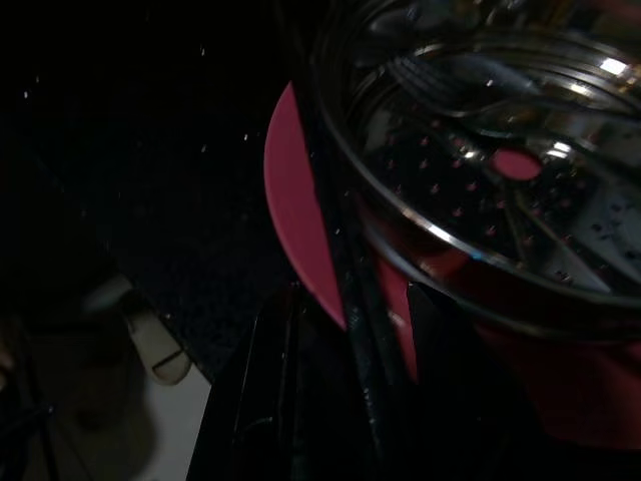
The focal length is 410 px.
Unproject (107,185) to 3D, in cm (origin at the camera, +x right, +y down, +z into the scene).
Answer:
(-9.3, -1.9, 17.9)

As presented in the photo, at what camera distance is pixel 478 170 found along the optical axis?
0.492 ft

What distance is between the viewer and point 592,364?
10.5cm

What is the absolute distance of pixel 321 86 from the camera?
4.94 inches

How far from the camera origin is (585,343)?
10.7 centimetres

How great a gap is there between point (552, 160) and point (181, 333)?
147mm

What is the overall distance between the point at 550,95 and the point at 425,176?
0.197ft

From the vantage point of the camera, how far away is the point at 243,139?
191mm

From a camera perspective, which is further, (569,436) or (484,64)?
(484,64)

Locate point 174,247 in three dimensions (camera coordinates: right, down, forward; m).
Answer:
(-0.057, 0.007, 0.160)

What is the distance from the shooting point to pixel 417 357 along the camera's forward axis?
0.089 metres

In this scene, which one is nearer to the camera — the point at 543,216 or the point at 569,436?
the point at 569,436

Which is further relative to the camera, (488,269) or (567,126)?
(567,126)

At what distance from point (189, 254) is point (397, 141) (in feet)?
0.295

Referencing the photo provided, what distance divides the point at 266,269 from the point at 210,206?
3.9 cm

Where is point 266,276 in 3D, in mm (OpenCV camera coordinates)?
(-20, 17, 151)

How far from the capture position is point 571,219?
13.7 centimetres

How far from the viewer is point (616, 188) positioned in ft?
0.462

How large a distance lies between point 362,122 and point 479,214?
53 mm

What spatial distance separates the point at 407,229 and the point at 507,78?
96mm

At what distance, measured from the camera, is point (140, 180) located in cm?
18.0
